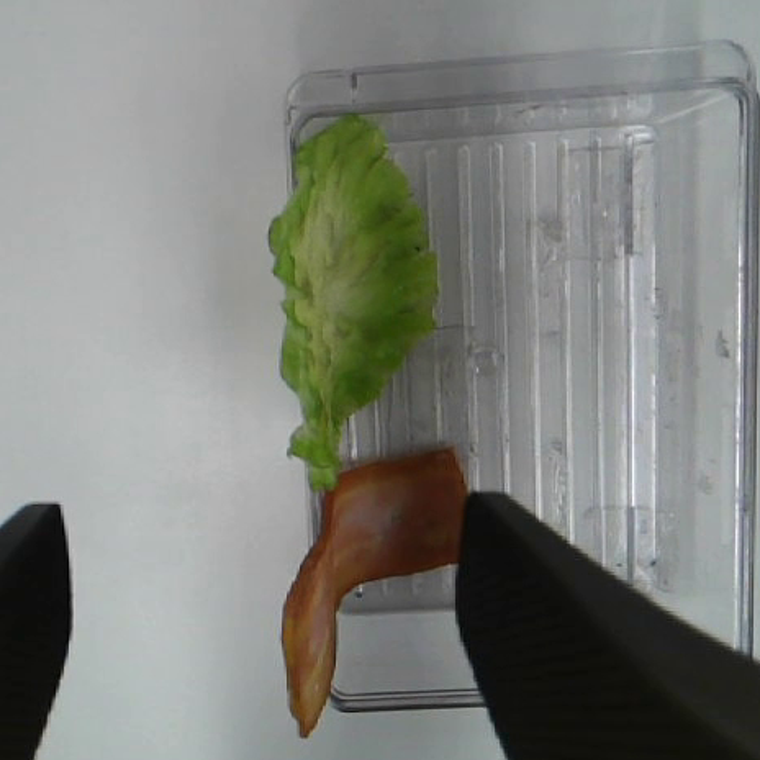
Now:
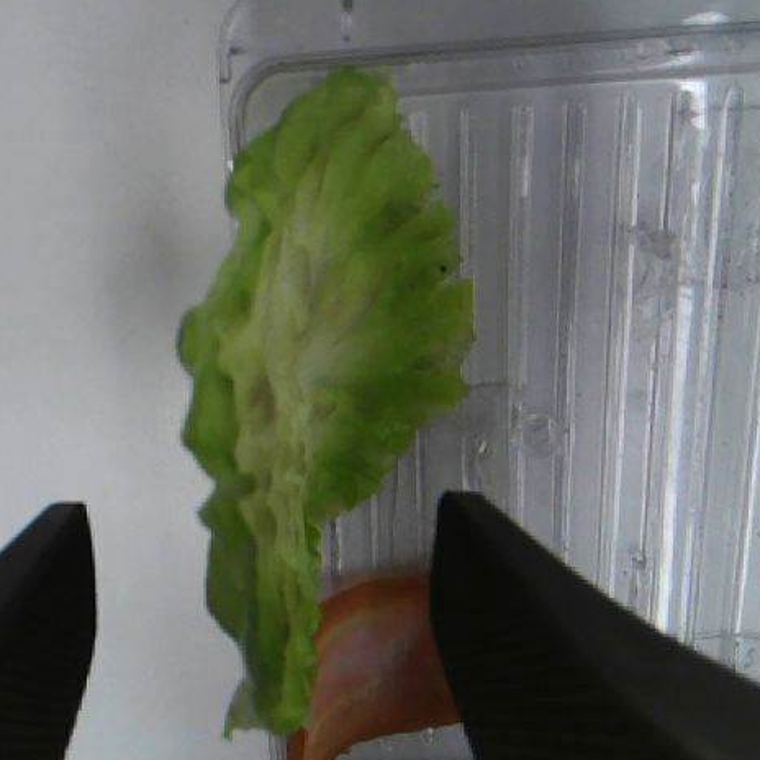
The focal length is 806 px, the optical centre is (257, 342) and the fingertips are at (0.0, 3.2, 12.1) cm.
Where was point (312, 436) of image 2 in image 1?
[335, 347]
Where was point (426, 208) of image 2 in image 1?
[405, 209]
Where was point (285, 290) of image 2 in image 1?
[320, 237]
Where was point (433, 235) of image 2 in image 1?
[410, 223]
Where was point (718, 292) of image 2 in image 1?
[595, 264]
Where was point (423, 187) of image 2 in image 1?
[402, 195]
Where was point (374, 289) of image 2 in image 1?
[373, 255]
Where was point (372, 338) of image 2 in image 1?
[373, 290]
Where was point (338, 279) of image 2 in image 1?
[350, 244]
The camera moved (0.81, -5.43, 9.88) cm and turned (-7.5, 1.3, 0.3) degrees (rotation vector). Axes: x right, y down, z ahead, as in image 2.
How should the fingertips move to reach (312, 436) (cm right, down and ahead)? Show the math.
In image 1: (335, 347)
Lens distortion: small
Without the rotation = (335, 347) rotated by (7.5, -1.3, -0.3) degrees = (317, 241)
Parallax in y = 241 - 436 = -195 px
Pixels from centre = 241 - 342 = -101 px
Depth = (focal length × move down - pixels from centre × move ahead) / parallax = (806 × (-5.43) - (-101) × 9.88) / (-195) = (-4376.58 - (-997.88)) / (-195) = -3378.7 / (-195) = 17.3 cm
Right of the camera = (x - centre x) × depth / focal length = (312 - 257) × 17.3 / 806 = 1.2 cm
Down from the camera = (y - centre y) × depth / focal length = (436 - 342) × 17.3 / 806 = 2.0 cm
Offset = (right, down, depth) - fingertips = (1.2, 2.0, 17.3) - (0.0, 3.2, 12.1) = (1.2, -1.2, 5.2) cm
Would closing now pinch that exact spot? no
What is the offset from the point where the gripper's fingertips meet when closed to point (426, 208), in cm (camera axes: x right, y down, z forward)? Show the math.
In image 1: (405, 209)
Lens distortion: small
Without the rotation = (405, 209) rotated by (7.5, -1.3, -0.3) degrees = (389, 98)
Parallax in y = 98 - 208 = -110 px
Pixels from centre = 98 - 342 = -244 px
Depth = (focal length × move down - pixels from centre × move ahead) / parallax = (806 × (-5.43) - (-244) × 9.88) / (-110) = (-4376.58 - (-2410.72)) / (-110) = -1965.86 / (-110) = 17.9 cm
Right of the camera = (x - centre x) × depth / focal length = (426 - 257) × 17.9 / 806 = 3.8 cm
Down from the camera = (y - centre y) × depth / focal length = (208 - 342) × 17.9 / 806 = -3.0 cm
Offset = (right, down, depth) - fingertips = (3.8, -3.0, 17.9) - (0.0, 3.2, 12.1) = (3.8, -6.2, 5.8) cm
Would closing now pinch that exact spot? no
